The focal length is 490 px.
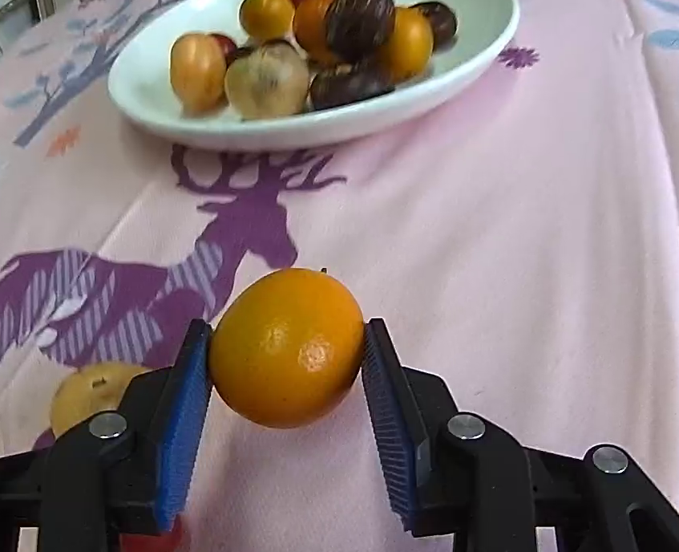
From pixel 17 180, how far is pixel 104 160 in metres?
0.079

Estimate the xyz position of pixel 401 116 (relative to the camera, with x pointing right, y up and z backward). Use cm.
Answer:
(2.8, 6.9, -20.8)

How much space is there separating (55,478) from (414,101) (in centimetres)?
18.5

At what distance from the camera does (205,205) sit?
0.741ft

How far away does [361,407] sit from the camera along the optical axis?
154 mm

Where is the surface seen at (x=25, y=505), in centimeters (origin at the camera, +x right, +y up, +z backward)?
(-5.1, -4.1, -6.5)

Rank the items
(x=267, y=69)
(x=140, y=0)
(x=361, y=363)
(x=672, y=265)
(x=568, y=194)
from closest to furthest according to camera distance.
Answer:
(x=361, y=363) → (x=672, y=265) → (x=568, y=194) → (x=267, y=69) → (x=140, y=0)

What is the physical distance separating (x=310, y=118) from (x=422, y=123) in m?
0.070

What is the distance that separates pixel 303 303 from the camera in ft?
0.376

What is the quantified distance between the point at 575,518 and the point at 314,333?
69 millimetres

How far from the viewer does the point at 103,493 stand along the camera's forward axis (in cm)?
6.5

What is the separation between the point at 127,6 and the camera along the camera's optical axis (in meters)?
0.463

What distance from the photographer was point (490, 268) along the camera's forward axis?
0.177 metres

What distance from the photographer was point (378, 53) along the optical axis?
227mm

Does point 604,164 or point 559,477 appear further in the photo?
point 604,164

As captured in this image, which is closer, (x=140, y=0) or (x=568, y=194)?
(x=568, y=194)

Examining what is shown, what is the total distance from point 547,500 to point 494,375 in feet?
0.258

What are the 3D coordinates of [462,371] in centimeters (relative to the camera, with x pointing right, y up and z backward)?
(4.0, -3.1, -15.5)

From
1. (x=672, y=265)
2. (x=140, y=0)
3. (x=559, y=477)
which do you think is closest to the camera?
(x=559, y=477)

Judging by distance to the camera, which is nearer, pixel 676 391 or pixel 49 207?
pixel 676 391

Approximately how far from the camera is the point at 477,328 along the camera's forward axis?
0.537 ft

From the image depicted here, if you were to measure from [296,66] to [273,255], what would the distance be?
92 millimetres

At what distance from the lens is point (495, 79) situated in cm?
24.9
